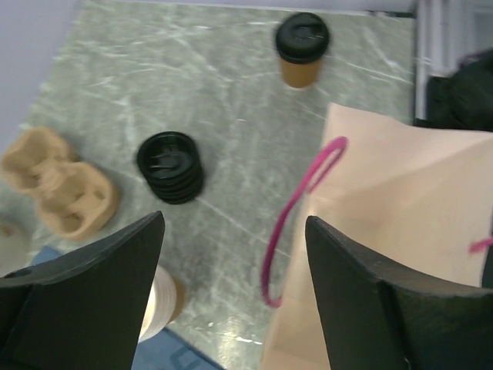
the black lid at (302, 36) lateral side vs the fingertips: right
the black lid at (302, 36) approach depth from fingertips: 37.3 centimeters
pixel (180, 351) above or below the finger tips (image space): below
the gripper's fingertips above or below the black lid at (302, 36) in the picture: below
